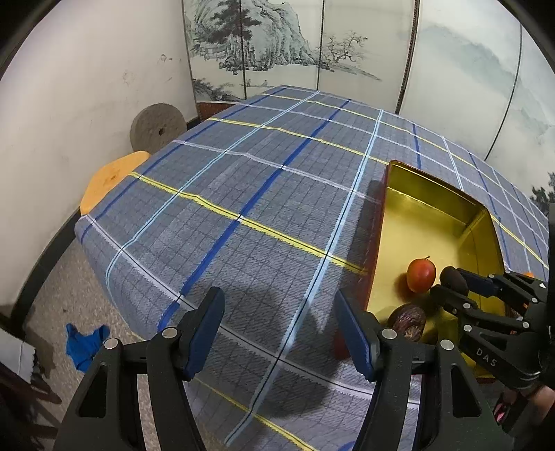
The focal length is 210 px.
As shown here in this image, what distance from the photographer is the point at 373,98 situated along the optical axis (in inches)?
29.86

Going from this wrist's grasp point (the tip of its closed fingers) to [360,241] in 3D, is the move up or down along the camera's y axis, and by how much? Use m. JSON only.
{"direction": "up", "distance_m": 0.028}

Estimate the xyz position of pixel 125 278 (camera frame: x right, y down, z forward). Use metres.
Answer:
(-0.163, 0.046, 0.181)

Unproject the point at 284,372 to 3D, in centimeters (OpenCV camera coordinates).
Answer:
(0.5, 10.6, 14.0)

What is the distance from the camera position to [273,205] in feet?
0.802

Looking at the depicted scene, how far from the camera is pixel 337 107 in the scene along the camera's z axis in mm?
471

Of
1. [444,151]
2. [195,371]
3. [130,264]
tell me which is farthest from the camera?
[444,151]

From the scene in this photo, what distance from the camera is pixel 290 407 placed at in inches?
4.79

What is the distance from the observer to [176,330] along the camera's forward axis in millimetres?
74

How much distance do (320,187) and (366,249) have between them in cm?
10.1

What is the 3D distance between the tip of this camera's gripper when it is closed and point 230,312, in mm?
64

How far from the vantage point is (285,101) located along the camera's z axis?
480 millimetres

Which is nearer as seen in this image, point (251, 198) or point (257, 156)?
point (251, 198)

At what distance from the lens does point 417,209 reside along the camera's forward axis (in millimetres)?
246

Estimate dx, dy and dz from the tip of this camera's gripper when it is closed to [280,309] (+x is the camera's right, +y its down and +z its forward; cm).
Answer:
(0.2, 2.9, 4.2)

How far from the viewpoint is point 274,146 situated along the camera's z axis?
0.326 m

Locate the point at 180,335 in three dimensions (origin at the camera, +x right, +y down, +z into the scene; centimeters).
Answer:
(-3.8, 4.0, 7.1)

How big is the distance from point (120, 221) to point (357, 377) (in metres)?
0.321

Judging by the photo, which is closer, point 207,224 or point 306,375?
point 306,375

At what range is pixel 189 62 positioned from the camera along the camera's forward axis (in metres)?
1.120

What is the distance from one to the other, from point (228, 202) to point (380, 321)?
208 millimetres

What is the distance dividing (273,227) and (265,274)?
0.184 feet

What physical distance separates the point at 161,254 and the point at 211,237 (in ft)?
0.194

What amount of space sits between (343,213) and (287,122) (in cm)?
25.6

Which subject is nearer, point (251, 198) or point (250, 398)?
point (250, 398)

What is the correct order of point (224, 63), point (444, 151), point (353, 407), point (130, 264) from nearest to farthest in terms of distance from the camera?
1. point (353, 407)
2. point (130, 264)
3. point (444, 151)
4. point (224, 63)

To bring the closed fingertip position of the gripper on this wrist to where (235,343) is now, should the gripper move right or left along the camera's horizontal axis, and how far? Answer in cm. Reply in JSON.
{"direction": "left", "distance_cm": 3.4}
